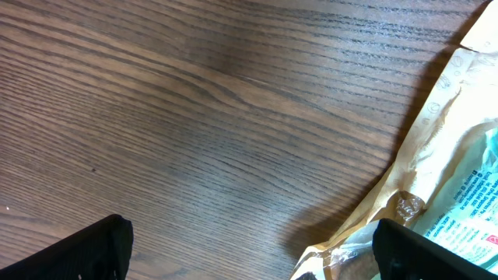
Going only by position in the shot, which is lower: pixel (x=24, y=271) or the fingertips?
pixel (x=24, y=271)
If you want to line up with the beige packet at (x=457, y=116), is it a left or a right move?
right
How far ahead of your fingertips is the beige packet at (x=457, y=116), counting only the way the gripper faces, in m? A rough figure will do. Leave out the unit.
0.05
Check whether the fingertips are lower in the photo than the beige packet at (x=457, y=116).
yes
